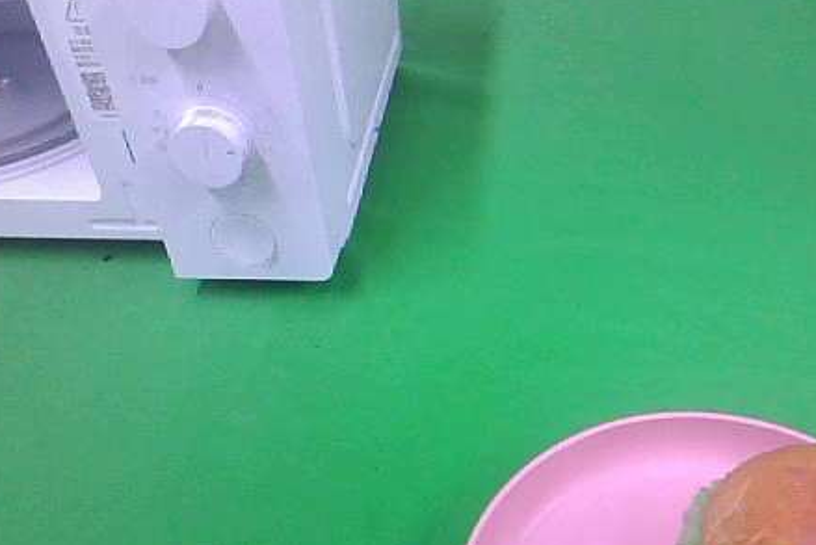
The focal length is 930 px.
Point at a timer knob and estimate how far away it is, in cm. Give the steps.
Position in the image: (168, 8)
Endpoints: (125, 13), (210, 13)
Size in the image = 210 - 125 = 85 px
Real size ~ 3.8 cm
Depth = focal length * real size / size in the image = 930 * 3.8 / 85 = 41.6 cm
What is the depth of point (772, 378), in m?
0.502
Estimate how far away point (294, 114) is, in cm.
45.1
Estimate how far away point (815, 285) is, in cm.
55.3
